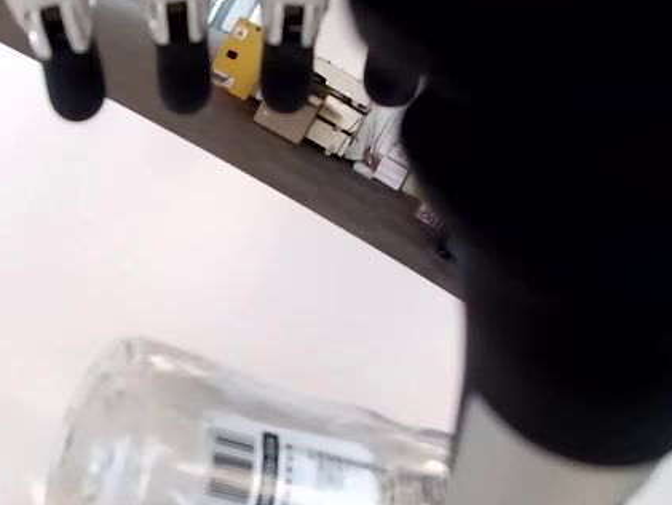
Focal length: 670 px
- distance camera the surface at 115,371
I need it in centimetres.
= 12.6
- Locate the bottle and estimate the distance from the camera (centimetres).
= 249,489, 11.1 cm
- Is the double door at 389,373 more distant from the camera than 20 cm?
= Not visible
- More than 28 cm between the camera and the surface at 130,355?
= No
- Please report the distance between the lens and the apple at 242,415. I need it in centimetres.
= Apple not found
